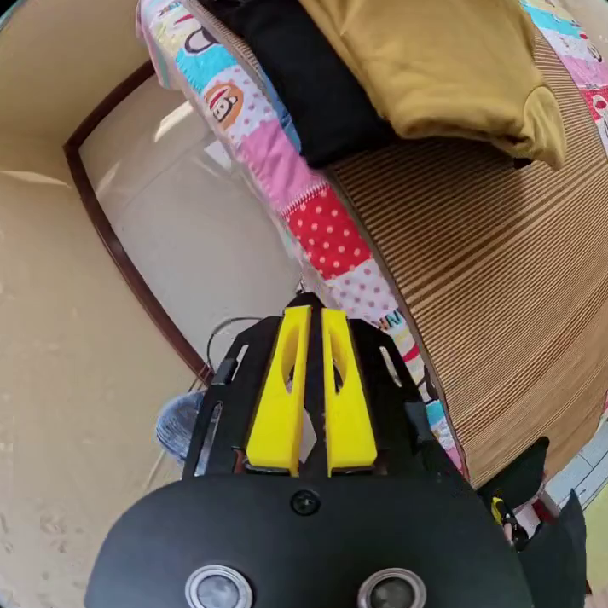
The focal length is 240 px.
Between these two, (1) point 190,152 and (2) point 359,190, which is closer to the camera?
(2) point 359,190

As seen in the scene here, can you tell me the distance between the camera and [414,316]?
35.6 centimetres

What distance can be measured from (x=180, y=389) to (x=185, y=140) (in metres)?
1.114

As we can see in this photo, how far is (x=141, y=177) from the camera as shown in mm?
909

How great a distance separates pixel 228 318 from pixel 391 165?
0.951 meters

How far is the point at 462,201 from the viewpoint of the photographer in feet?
1.036

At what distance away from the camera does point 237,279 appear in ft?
3.404

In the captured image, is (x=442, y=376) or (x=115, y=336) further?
(x=115, y=336)

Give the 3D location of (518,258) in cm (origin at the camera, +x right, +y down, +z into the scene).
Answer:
(40.7, -9.3, 34.0)

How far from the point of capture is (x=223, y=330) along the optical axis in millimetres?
1092

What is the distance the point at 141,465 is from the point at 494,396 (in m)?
1.021

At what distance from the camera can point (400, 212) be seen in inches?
12.60

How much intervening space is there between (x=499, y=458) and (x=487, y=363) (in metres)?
0.458

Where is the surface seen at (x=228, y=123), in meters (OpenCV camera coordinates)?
(-0.120, -0.281, 0.301)

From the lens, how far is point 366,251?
1.090 ft

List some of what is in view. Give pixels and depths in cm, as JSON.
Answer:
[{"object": "striped bamboo mat", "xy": [500, 256], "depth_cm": 33.8}, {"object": "colourful patchwork sheet", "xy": [313, 213], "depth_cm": 32.5}]

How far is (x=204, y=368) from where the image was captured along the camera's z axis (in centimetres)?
107.7

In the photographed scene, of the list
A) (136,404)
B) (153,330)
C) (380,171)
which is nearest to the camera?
(380,171)
